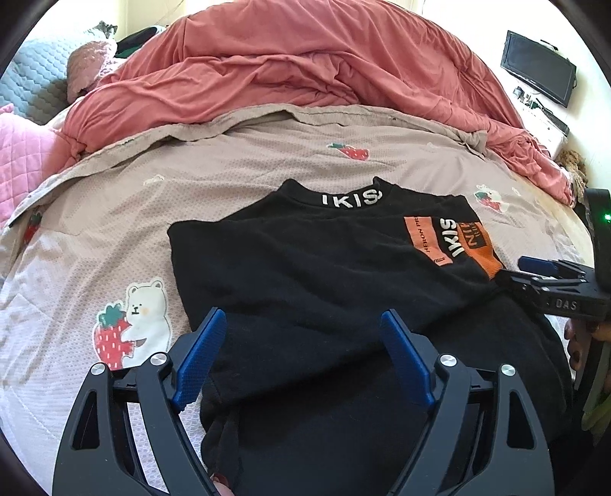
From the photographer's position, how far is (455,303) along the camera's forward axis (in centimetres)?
17.7

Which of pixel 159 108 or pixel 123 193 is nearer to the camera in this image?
pixel 123 193

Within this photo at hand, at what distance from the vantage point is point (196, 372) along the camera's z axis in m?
0.076

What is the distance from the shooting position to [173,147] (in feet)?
1.092

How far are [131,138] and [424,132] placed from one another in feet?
2.040

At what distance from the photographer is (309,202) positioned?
25.6 centimetres

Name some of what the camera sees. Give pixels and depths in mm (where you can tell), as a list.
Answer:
- dark monitor (538, 68)
- beige sheet (114, 229): 212 mm
- bunched red duvet (305, 68): 401 mm
- black sweater (305, 274): 176 mm

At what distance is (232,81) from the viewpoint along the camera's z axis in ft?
1.192

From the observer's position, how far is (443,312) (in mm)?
169

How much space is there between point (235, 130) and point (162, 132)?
13.6 centimetres

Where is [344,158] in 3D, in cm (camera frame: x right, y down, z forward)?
(6.3, -14.2, 33.9)

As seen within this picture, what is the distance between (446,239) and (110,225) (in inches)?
16.01

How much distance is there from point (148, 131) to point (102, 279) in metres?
0.278

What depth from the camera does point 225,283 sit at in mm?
162

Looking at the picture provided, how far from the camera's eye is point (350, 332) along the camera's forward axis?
149mm

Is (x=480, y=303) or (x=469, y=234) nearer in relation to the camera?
(x=480, y=303)

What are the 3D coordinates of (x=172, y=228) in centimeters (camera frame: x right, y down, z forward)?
(-12.0, -2.0, 19.1)

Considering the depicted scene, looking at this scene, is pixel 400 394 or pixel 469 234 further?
pixel 469 234
